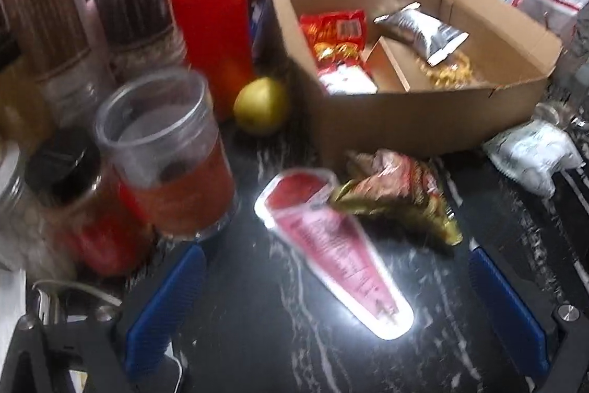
Going straight to the silver pouch from the red canister, does the wrist move toward the image's right or left side?
=> right
In standard image coordinates, where y grows downward, which of the long pink packet at pixel column 340, row 247 or the red canister has the smaller y value?
=> the red canister
If I'm facing the camera, should I look to my right or left of the yellow fruit at pixel column 261, row 104 to find the white packet at pixel column 533, row 159?
=> left
Suppose the wrist-camera picture is spun 180 degrees. Of the red canister or the white packet at pixel column 533, row 159, which ends up closer to the image's top?
=> the white packet
If the crumpled red-and-gold packet at pixel column 398, row 195 tows the white packet at pixel column 533, row 159 behind it, which way is the pair heading in the image, left or right?
=> left
A hand sweeping in sideways from the right side of the frame would come level with which one first, the silver pouch or the red canister?
=> the silver pouch
